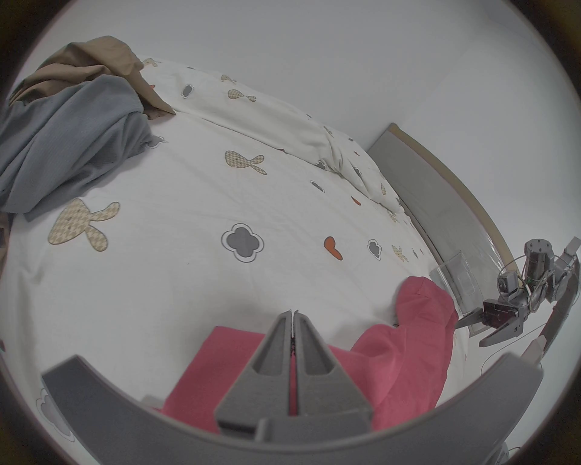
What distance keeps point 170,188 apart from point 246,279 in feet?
0.46

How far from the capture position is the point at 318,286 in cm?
18.5

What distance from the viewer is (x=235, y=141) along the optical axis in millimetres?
301

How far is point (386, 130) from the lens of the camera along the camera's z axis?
38.91 inches

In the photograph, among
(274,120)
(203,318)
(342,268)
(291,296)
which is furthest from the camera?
(274,120)

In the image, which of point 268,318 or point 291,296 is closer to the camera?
point 268,318

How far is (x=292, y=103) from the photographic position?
0.70 meters

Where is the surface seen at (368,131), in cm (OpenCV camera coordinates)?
(58.9, -76.4, 97.8)

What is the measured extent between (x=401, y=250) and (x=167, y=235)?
0.55m

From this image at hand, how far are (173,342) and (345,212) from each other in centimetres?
36.2

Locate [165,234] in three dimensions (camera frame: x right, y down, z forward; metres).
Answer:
(-0.120, 0.001, 0.127)

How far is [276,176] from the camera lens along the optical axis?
0.955 feet

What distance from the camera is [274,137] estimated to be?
1.239 ft

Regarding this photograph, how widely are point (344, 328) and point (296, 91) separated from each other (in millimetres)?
989

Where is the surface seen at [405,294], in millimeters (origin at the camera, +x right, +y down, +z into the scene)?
(231, 122, 258)

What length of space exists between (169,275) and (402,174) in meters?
1.28

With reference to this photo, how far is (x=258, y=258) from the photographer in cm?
16.7

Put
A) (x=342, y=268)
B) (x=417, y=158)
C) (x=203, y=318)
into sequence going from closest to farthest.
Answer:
(x=203, y=318) → (x=342, y=268) → (x=417, y=158)

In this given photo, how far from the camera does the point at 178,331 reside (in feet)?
0.30

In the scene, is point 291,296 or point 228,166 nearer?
point 291,296

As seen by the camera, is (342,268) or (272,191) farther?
(272,191)

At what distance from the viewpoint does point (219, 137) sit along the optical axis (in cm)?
28.1

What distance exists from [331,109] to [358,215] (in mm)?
817
